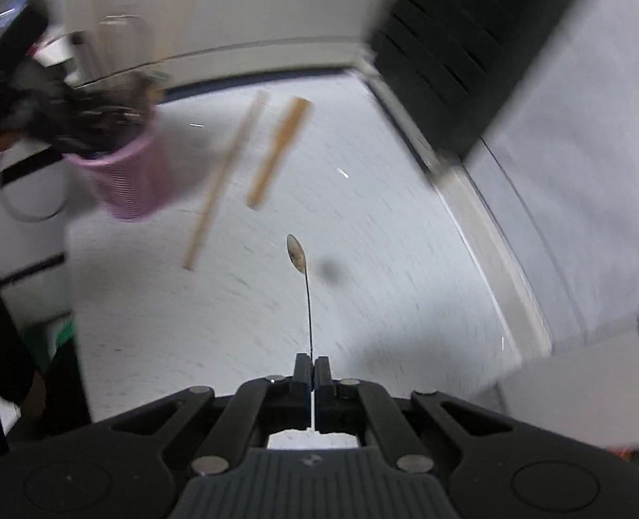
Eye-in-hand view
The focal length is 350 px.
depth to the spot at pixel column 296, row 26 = 38.3 cm.
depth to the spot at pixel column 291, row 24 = 37.7 cm.
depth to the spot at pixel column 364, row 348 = 31.1 cm.
